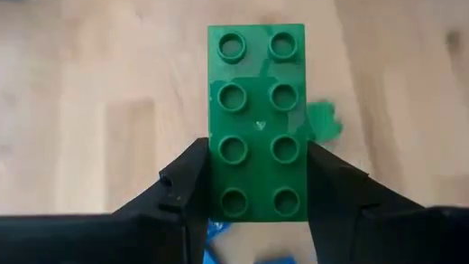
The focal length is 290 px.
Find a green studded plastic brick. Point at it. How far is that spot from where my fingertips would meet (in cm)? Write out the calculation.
Where the fingertips would meet: at (252, 159), depth ≈ 11.0 cm
Green studded plastic brick: at (256, 61), depth ≈ 10.1 cm
Forward = object depth − fingertip depth = 10.1 − 11.0 = -0.9 cm
Right of the fingertips ≈ 0.0 cm
Down from the fingertips ≈ -3.5 cm
Distance = √(forward² + right² + down²) = √((-0.9)² + 0.0² + (-3.5)²) = 3.6 cm
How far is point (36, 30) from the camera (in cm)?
30.7
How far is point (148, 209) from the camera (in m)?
0.060
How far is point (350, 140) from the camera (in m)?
0.255
